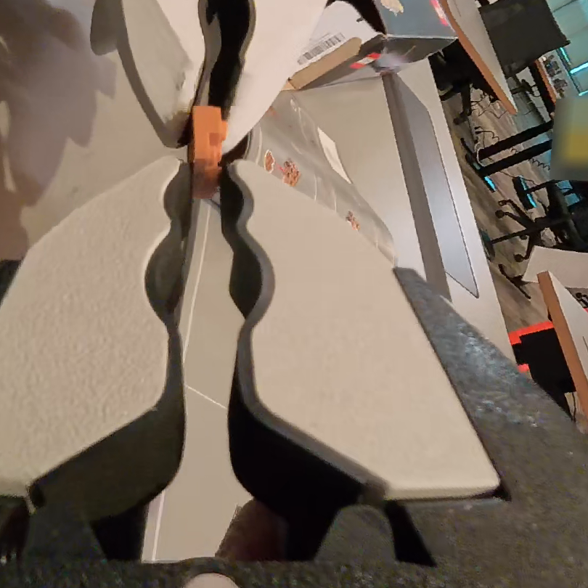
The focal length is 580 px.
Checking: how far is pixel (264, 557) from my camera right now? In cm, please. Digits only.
22.0
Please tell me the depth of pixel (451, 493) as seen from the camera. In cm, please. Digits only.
7.0
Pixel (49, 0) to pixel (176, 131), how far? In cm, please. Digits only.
14.6
